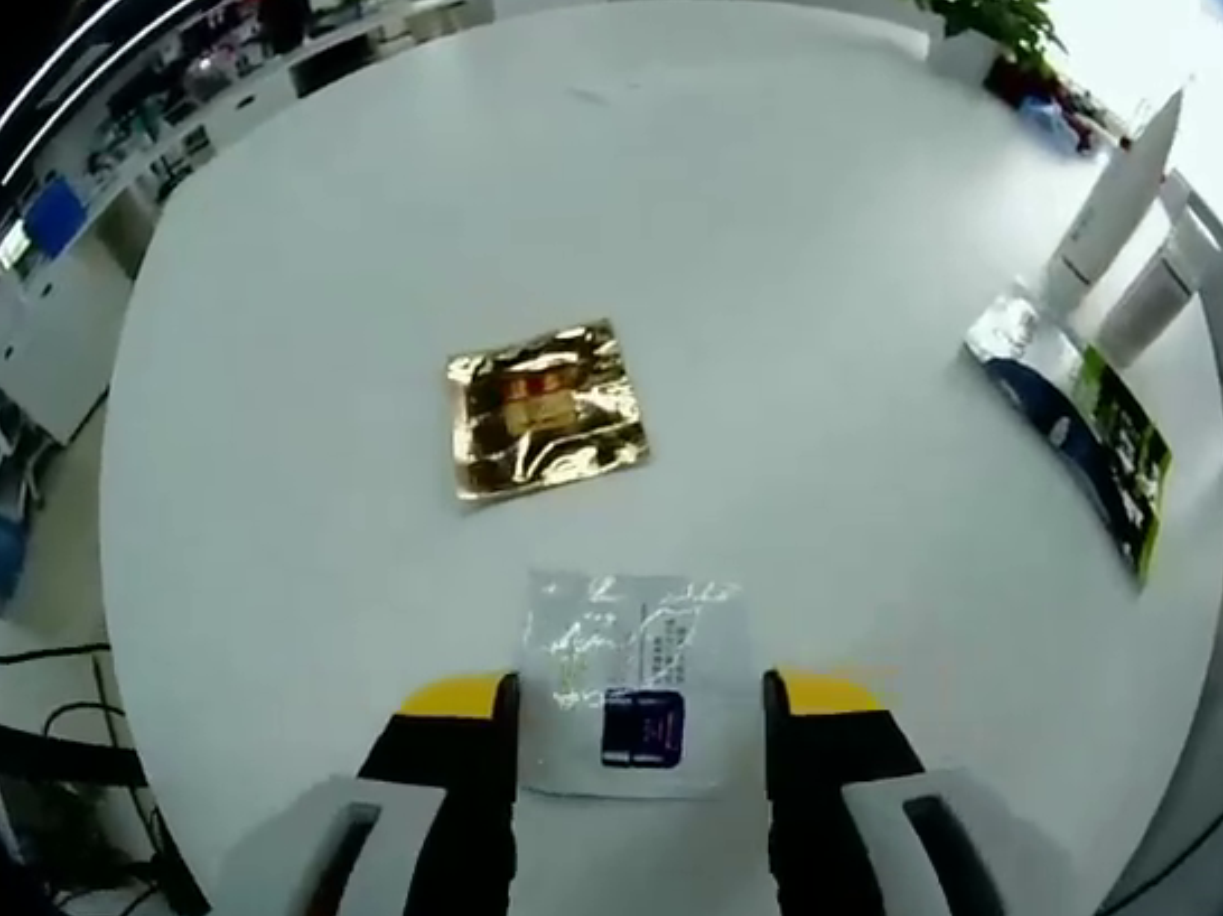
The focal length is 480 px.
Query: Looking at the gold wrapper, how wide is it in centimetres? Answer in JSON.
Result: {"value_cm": 6.5}
